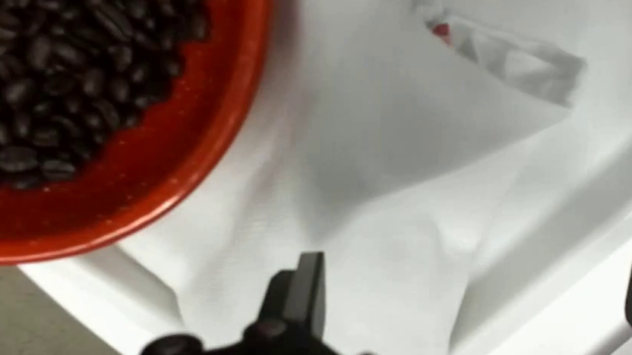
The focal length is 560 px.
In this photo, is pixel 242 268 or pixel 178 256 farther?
pixel 178 256

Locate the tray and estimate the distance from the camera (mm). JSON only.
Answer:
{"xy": [588, 207], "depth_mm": 205}

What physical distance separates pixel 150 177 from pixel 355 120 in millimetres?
66

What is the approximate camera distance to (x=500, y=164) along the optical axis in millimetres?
203

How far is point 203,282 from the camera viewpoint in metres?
0.205

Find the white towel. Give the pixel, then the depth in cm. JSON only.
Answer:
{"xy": [398, 116], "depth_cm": 15.6}

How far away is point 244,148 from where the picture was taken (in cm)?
19.0

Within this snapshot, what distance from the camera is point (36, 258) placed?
175mm

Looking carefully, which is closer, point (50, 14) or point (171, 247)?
point (50, 14)

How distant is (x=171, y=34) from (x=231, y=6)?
31 mm

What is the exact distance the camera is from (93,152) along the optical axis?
0.196 m

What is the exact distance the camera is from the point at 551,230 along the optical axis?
0.211 m

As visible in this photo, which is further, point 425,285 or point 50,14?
point 425,285

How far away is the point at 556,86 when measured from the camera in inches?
7.20

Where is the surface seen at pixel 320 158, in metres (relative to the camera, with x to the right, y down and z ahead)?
(0.001, -0.006, 0.174)

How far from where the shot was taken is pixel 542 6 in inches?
7.54

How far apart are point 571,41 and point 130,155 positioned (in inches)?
6.24

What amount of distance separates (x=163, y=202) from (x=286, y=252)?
4.3 cm

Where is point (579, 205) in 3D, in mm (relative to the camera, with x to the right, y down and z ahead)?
(103, 11, 208)
